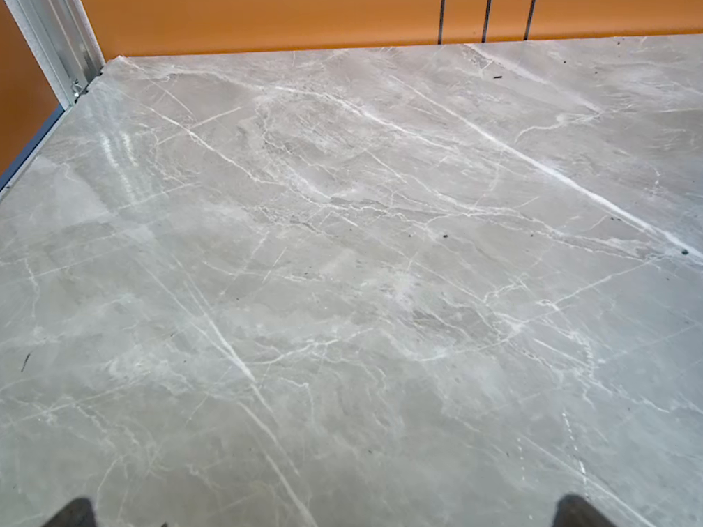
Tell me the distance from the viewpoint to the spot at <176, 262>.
About 9.6 inches
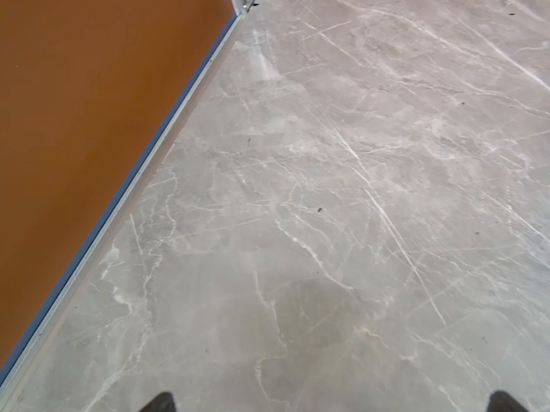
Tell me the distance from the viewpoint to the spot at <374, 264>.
About 8.8 inches
